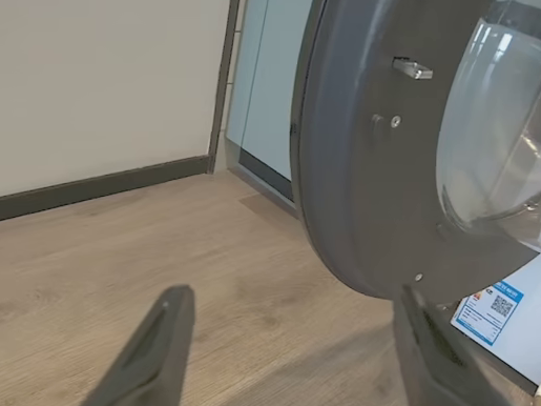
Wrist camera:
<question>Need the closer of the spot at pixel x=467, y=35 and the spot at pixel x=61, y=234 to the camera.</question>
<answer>The spot at pixel x=467, y=35</answer>
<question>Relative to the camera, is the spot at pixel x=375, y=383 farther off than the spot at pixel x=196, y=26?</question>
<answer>No</answer>
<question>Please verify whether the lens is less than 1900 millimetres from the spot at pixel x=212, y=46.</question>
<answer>Yes</answer>
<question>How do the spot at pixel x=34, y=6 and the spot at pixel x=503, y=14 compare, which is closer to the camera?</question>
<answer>The spot at pixel x=503, y=14</answer>
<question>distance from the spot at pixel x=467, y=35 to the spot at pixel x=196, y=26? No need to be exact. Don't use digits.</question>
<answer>Seven hundred sixty-four millimetres</answer>
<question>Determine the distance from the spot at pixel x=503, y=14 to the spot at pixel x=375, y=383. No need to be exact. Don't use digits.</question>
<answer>Five hundred seventy-three millimetres</answer>
